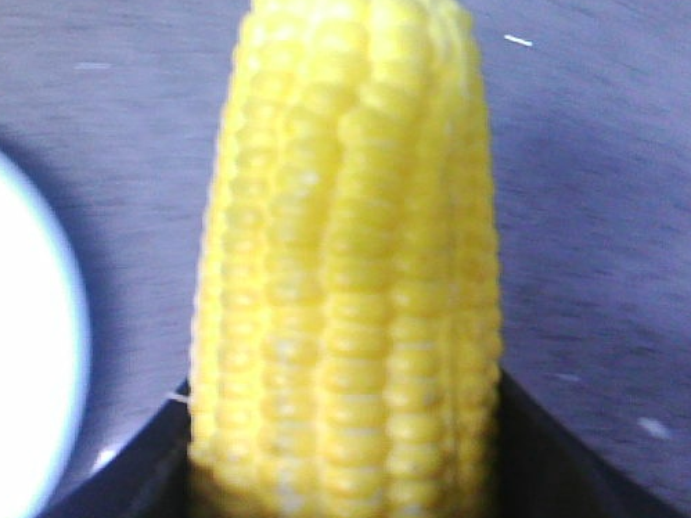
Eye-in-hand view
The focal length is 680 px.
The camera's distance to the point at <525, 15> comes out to 26 centimeters.
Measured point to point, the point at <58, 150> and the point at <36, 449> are 11 centimeters apart.
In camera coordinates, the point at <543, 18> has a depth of 26 centimeters.
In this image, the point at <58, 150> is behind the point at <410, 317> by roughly 18 centimeters.
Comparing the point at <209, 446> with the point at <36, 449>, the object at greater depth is the point at <36, 449>.
